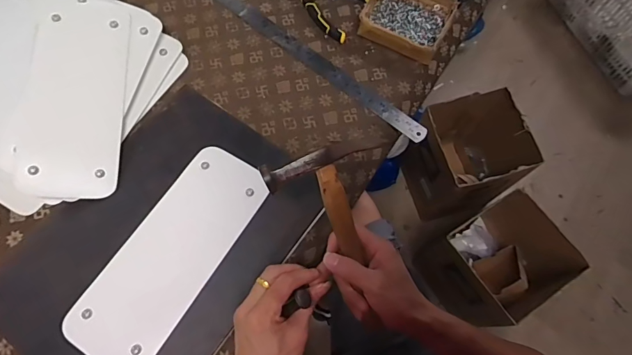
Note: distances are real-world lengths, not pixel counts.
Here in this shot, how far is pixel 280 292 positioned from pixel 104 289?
25.0cm

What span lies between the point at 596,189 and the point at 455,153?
52.4cm

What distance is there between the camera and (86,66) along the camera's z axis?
0.57m

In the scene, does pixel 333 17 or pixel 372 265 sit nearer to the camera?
pixel 372 265

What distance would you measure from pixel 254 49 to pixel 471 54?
44.57 inches

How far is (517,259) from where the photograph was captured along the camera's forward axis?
3.469 ft

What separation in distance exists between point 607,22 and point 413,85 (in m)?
1.29

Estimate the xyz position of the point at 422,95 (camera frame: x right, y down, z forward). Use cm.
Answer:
(17.8, -13.7, 65.5)

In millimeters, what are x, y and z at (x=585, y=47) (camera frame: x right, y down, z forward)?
(1093, -526, 1597)

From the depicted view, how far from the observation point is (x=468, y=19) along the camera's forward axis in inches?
27.95

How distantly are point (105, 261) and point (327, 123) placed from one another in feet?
1.19

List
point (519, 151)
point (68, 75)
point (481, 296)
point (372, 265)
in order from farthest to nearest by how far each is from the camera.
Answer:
point (519, 151) → point (481, 296) → point (68, 75) → point (372, 265)

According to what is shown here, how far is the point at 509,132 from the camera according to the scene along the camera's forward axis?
114.1cm

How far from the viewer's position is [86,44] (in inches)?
22.74

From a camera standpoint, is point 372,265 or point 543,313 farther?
point 543,313

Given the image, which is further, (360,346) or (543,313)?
(543,313)

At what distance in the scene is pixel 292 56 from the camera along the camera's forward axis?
0.65 meters

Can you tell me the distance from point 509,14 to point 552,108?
46.9 cm

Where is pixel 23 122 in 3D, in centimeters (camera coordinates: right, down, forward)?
(-38.7, -7.2, 52.1)

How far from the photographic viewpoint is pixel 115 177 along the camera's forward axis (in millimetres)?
552

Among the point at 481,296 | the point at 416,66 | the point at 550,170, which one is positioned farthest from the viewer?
the point at 550,170

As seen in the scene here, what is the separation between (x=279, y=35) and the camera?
2.160 feet

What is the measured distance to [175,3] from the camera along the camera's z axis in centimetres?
67.8
